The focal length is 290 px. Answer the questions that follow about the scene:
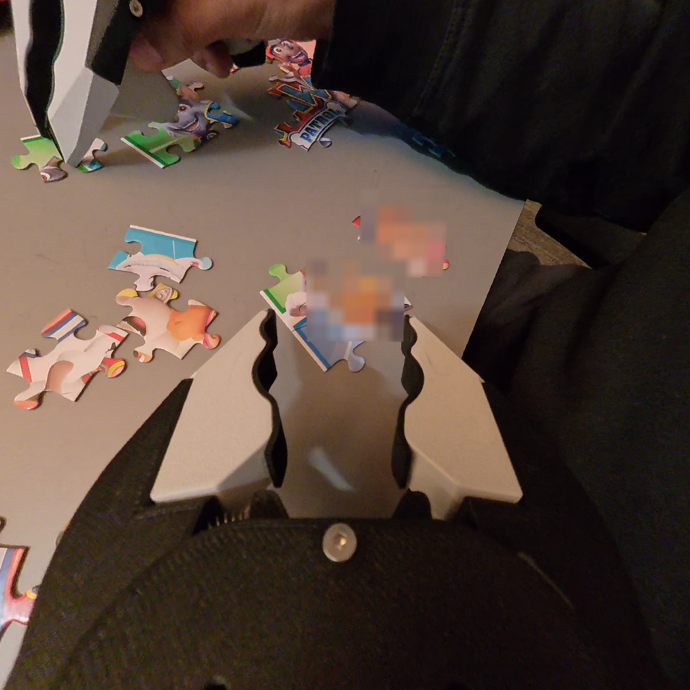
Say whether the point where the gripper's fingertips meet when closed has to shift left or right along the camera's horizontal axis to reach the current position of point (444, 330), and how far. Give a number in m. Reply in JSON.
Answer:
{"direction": "right", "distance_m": 0.068}

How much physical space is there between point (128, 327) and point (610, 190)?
14.31 inches

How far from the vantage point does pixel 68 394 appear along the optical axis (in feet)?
0.45

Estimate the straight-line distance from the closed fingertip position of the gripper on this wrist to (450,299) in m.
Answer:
0.10

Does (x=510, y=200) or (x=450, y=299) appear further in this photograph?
(x=510, y=200)

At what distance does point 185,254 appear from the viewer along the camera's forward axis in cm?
17.7

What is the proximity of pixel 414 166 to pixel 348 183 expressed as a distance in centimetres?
7.1

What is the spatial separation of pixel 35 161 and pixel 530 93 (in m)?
0.32

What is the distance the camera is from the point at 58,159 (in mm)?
183

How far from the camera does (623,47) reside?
180 millimetres

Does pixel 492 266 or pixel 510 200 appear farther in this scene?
pixel 510 200

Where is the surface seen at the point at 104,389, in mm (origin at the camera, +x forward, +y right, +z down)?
(142, -118, 22)

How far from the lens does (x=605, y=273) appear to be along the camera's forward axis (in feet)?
0.70

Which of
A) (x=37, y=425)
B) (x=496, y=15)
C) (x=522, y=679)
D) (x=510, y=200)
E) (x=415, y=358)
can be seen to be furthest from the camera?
(x=510, y=200)

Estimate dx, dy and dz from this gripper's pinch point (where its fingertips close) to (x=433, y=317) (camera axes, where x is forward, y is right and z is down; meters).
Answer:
(0.047, 0.061, -0.004)

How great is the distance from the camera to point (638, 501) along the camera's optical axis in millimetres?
133

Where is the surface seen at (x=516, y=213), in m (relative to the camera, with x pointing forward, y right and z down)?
(0.261, 0.155, -0.119)

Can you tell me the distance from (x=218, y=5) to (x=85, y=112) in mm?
92

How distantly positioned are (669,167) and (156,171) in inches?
14.35

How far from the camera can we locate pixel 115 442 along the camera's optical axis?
0.441ft

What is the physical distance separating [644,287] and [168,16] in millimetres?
300

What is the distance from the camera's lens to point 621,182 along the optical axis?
0.757 ft

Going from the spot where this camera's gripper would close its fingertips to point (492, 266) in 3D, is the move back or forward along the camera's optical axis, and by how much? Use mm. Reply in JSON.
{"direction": "forward", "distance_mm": 77}

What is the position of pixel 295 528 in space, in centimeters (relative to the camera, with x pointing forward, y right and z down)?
(5.2, -0.9, 3.3)

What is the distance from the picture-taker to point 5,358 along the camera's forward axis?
0.450ft

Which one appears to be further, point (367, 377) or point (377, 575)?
point (367, 377)

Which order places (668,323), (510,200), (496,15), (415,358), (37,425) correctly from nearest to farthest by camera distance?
(415,358) → (37,425) → (668,323) → (496,15) → (510,200)
